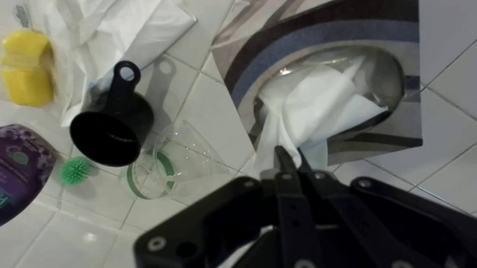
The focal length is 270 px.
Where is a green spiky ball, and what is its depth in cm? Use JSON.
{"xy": [75, 171], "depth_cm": 38.5}
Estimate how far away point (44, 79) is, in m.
0.316
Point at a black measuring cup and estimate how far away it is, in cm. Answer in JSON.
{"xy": [111, 127], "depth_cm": 34.9}
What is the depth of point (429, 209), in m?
0.102
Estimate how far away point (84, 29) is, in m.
0.284
